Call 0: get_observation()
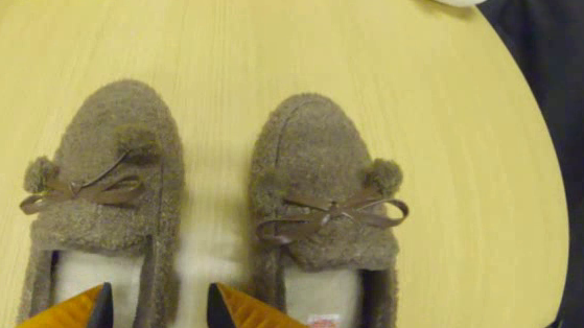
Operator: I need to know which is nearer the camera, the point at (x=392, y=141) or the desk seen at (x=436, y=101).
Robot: point at (x=392, y=141)
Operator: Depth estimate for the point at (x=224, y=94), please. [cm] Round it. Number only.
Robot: 26
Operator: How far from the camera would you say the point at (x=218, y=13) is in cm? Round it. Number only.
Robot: 32
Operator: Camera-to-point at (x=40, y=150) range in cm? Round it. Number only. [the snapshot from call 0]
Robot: 19
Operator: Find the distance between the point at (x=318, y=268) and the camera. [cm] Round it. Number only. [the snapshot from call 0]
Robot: 15
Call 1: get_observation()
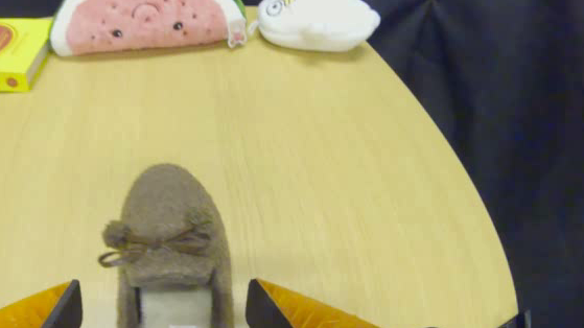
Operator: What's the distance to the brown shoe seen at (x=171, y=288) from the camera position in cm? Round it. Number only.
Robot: 19
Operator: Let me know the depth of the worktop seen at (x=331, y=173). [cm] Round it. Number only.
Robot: 37
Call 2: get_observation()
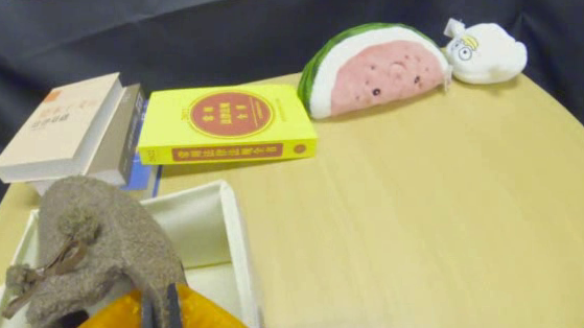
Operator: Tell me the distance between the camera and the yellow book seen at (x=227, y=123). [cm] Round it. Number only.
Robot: 50
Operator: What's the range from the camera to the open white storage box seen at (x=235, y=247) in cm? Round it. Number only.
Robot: 23
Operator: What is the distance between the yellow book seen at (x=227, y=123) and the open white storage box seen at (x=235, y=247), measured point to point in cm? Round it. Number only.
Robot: 31
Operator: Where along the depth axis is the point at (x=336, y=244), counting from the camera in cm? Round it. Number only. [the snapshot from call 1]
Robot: 30
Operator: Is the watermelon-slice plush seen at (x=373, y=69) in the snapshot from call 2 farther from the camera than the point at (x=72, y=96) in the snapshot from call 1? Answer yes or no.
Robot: Yes
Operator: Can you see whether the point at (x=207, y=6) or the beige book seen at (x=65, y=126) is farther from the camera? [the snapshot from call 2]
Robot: point at (x=207, y=6)
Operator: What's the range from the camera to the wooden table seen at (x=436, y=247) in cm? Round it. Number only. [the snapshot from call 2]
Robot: 37
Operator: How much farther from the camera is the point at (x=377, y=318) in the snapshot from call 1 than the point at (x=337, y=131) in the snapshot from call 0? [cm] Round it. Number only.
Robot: 5
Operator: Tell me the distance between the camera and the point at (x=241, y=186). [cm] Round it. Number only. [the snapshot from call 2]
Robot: 48
